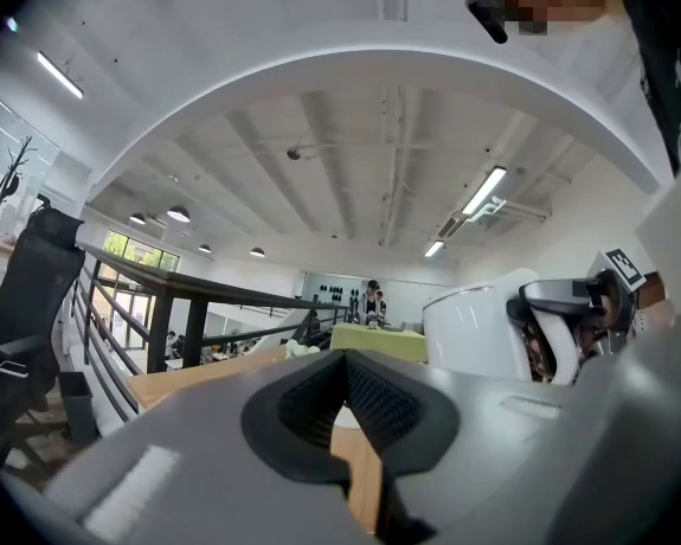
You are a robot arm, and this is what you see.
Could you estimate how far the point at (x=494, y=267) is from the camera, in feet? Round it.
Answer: about 13 feet
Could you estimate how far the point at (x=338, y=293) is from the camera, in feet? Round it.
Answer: about 23 feet
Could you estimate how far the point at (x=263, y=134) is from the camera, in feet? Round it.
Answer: about 9 feet
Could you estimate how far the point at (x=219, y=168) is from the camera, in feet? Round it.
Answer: about 12 feet
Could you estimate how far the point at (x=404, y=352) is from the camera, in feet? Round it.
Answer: about 7 feet
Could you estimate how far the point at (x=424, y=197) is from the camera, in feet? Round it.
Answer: about 12 feet
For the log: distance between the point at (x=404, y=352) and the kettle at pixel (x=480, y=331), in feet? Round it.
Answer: about 7 feet
